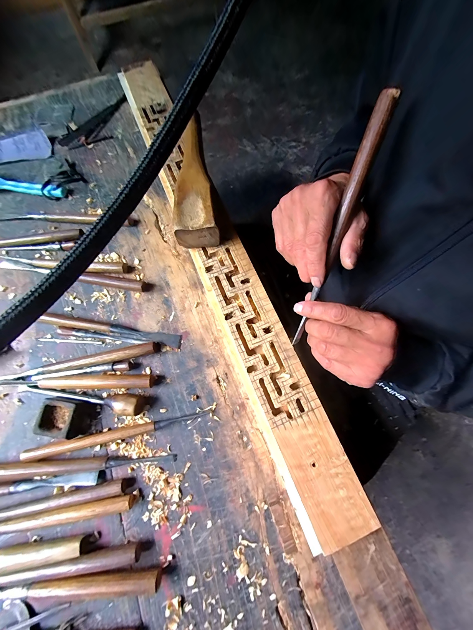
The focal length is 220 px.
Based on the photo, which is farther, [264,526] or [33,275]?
[33,275]

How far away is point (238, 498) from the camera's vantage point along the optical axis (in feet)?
0.932

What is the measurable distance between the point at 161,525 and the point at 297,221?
39.7 cm

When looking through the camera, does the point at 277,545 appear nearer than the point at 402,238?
No

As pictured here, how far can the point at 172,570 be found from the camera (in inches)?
10.48

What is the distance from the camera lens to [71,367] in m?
0.325

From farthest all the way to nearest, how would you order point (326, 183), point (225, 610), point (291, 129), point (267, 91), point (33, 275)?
point (267, 91)
point (291, 129)
point (33, 275)
point (225, 610)
point (326, 183)

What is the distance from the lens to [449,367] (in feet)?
0.852

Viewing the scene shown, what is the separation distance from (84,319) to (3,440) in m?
0.188

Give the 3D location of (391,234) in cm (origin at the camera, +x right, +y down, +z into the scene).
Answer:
(16.7, -8.7, 24.1)

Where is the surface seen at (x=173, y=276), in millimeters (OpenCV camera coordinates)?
(-105, -64, 373)

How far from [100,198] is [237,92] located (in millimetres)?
1384

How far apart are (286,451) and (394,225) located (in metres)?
0.283

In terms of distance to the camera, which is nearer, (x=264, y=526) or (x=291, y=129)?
(x=264, y=526)

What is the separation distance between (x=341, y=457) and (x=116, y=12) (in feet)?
7.325

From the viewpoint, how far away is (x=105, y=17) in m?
1.198

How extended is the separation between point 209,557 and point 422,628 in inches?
9.68

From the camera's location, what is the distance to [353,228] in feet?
0.749

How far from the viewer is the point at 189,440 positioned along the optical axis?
1.002 ft

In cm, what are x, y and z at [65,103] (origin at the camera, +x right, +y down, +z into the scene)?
(-37.9, -47.1, 49.7)

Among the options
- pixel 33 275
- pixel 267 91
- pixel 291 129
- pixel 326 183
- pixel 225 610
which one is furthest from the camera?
pixel 267 91

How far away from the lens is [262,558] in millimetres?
268

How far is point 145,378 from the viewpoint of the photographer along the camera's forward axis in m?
0.313
